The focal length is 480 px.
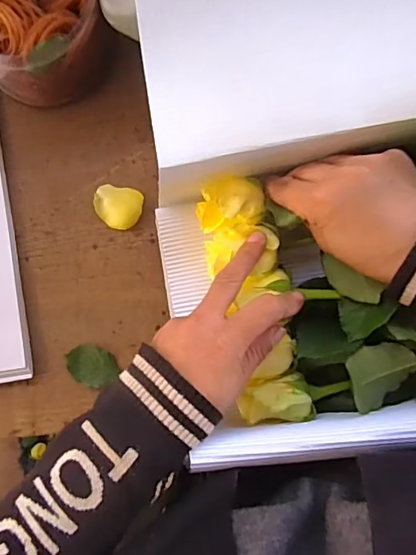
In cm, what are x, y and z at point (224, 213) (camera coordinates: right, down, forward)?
(0.6, -4.4, 33.8)

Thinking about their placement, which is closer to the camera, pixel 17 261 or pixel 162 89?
pixel 162 89

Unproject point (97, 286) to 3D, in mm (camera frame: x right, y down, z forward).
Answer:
(-114, 9, 453)

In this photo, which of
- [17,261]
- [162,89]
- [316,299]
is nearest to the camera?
[162,89]

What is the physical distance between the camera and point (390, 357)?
1.074ft

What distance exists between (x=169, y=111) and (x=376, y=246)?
0.146 meters

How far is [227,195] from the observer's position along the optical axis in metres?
0.339

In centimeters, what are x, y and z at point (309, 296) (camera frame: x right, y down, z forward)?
(6.4, 1.4, 35.3)

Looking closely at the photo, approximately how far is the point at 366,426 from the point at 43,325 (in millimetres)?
290

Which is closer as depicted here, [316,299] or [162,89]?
[162,89]

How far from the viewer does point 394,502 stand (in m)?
0.231

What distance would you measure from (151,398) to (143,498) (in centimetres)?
5.4

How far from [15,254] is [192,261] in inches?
7.41

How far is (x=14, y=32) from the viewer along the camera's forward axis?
0.372 meters

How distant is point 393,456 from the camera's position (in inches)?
10.44

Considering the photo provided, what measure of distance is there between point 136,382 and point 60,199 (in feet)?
0.804

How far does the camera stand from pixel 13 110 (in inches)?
18.02

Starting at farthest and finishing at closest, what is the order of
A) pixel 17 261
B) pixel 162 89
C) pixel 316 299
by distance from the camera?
pixel 17 261 > pixel 316 299 > pixel 162 89

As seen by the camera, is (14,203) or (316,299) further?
(14,203)

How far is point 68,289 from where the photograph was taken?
450 mm

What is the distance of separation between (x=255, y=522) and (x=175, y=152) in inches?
8.48

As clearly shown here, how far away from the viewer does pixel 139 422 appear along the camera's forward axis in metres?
0.270

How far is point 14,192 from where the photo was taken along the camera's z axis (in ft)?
1.492
